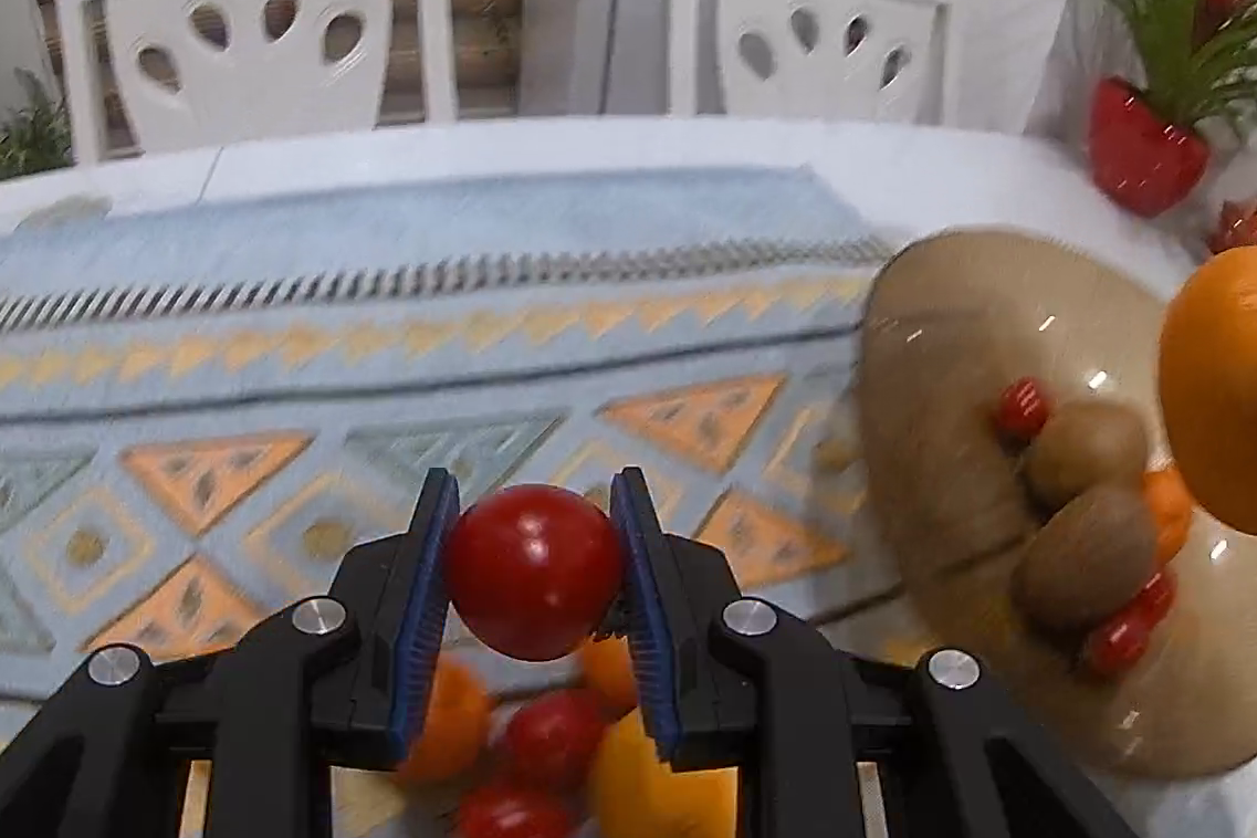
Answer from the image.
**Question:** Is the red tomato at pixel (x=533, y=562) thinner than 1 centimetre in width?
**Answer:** no

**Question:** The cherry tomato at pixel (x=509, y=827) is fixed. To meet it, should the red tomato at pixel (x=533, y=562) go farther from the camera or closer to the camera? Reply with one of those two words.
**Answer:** farther

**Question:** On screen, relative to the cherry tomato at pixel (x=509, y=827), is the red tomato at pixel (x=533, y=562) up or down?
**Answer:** up

